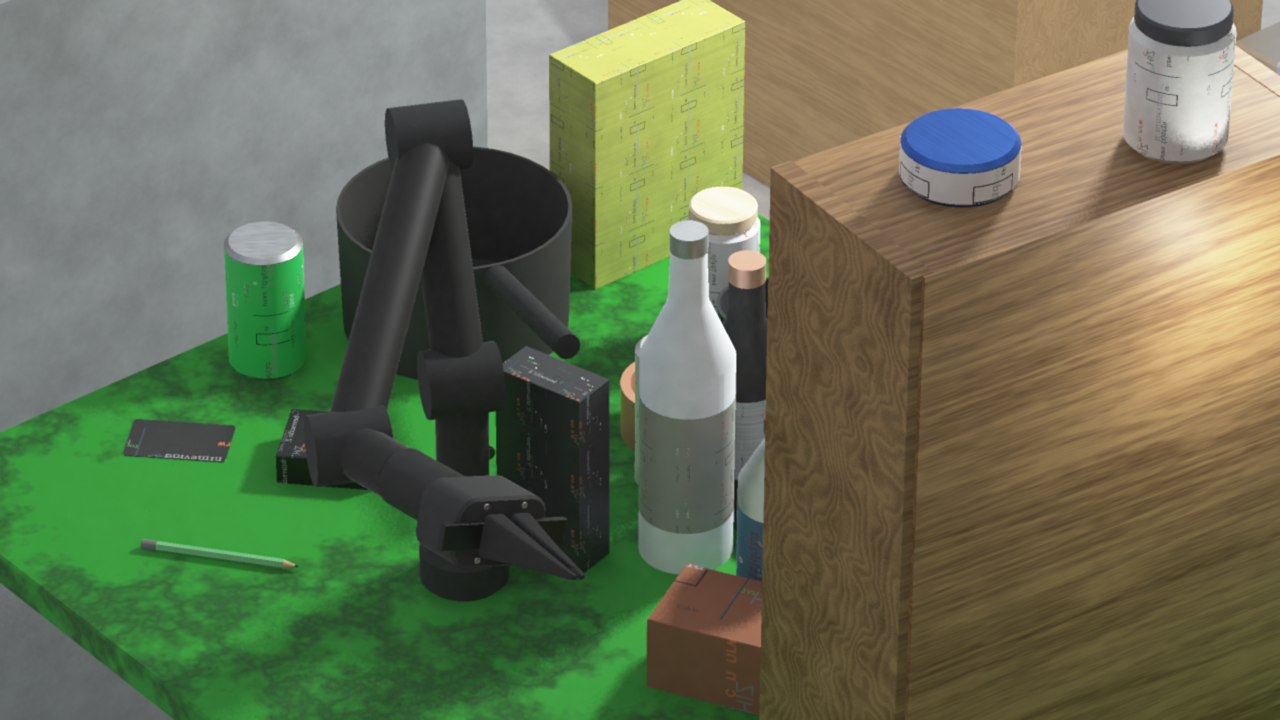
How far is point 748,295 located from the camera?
4222 millimetres

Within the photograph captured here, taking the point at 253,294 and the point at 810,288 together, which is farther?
the point at 253,294

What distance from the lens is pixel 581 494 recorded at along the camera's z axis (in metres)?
4.214

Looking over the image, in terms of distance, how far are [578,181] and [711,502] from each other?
449 mm

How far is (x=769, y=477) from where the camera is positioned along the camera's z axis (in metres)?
3.899

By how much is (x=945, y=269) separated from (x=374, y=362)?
21.80 inches

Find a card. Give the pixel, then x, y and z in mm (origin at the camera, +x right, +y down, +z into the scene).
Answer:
(179, 440), at (-382, 67, 4415)

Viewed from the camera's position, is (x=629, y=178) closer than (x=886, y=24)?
Yes

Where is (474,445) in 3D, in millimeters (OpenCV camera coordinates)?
(-129, 67, 4163)

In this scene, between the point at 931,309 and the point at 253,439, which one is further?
the point at 253,439

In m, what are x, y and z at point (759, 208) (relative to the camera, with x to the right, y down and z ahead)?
(0.142, -0.180, 6.334)

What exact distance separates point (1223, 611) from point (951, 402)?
1.264 feet

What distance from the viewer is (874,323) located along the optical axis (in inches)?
145.64

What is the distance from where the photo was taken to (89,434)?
4.424 meters

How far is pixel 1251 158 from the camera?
3773 millimetres

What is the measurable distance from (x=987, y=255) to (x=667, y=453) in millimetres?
596

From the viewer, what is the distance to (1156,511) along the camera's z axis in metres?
3.890

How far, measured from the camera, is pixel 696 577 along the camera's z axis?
414.5 cm
